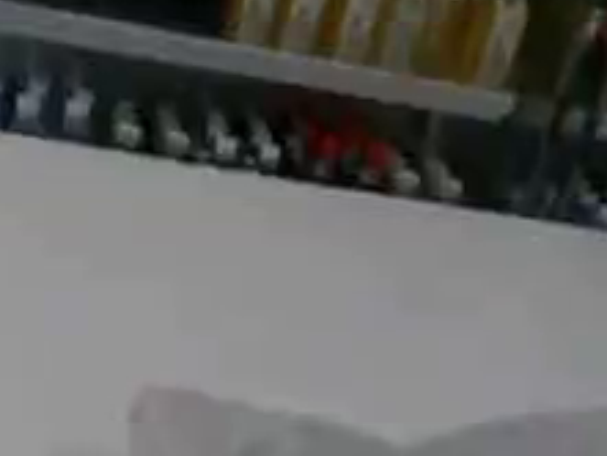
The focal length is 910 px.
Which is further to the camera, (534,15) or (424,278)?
(534,15)

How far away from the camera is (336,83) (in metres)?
1.325

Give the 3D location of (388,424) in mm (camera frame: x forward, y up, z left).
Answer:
(353, -75, -31)

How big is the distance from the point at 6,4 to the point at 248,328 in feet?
3.047

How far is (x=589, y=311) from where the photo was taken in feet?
1.687

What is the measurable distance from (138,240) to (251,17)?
0.897 metres

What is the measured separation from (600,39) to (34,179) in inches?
38.57

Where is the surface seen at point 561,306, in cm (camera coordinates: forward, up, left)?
(50.8, -4.3, -13.2)

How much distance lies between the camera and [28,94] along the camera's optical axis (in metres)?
1.308

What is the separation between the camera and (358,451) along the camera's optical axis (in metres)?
0.305

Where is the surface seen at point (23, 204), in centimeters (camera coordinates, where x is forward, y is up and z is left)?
(44.8, 1.3, 14.2)

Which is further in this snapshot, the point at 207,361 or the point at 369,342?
the point at 369,342

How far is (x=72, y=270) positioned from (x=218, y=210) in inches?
5.03

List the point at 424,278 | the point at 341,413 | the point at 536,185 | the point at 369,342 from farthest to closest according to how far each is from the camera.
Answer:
the point at 536,185 → the point at 424,278 → the point at 369,342 → the point at 341,413

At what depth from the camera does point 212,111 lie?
58.55 inches

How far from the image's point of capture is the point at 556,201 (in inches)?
53.77

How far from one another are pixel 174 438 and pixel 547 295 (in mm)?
289

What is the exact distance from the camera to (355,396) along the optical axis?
36.6cm

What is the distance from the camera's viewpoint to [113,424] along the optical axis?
30.4cm

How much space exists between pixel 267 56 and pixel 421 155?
0.387 metres

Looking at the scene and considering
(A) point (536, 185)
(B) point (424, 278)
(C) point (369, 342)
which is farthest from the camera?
(A) point (536, 185)

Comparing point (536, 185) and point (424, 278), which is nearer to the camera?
point (424, 278)

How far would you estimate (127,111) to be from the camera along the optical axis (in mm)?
1383
